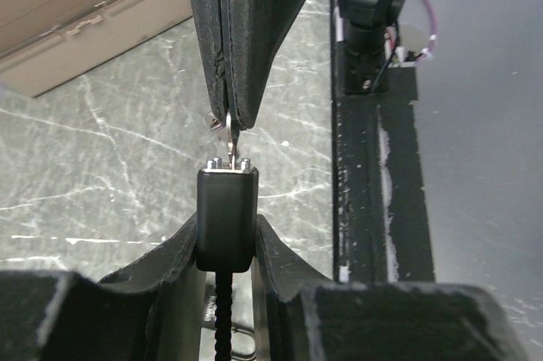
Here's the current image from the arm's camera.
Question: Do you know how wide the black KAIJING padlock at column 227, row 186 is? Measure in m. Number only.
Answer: 0.018

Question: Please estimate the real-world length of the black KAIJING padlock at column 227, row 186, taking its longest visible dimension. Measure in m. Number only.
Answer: 0.032

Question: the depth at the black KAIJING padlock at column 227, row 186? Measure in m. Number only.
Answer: 0.098

